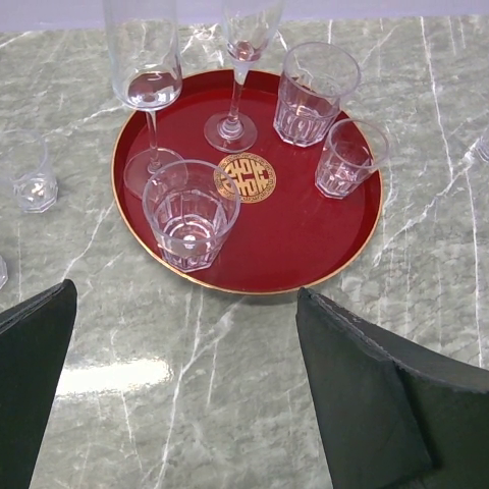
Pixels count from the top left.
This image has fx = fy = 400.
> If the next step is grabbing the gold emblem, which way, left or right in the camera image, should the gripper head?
right
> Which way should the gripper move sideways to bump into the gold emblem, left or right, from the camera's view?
right
